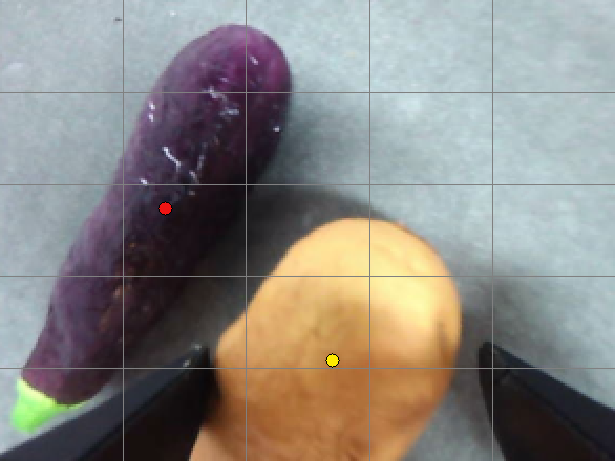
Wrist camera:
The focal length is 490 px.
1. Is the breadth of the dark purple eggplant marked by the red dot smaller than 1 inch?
nope
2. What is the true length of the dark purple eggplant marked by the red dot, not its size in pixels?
6.6 inches
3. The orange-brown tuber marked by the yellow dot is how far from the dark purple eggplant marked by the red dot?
3.4 inches
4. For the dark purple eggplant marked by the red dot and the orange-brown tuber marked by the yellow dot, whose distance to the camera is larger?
the dark purple eggplant
